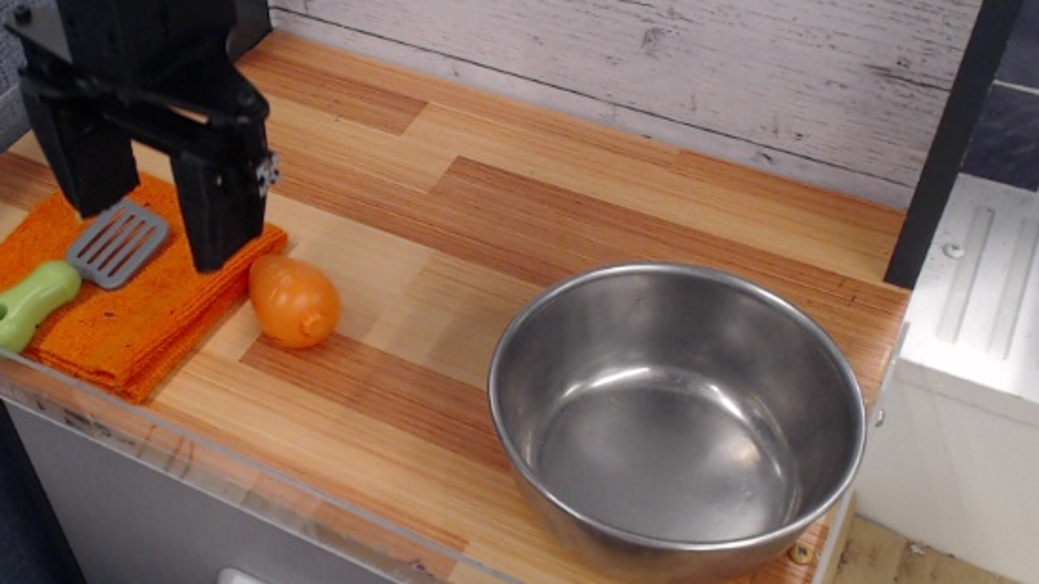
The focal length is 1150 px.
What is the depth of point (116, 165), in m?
0.399
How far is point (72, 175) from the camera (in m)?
0.383
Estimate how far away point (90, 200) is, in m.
0.394
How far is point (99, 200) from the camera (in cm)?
39.8
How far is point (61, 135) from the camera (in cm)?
37.2
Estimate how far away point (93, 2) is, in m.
0.323
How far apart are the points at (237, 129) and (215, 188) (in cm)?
1.9
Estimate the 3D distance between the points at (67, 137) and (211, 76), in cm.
6.6
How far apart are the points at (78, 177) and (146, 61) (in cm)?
6.8
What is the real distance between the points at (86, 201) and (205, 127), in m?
0.077
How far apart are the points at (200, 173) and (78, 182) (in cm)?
7.1
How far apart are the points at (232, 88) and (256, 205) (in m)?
0.049
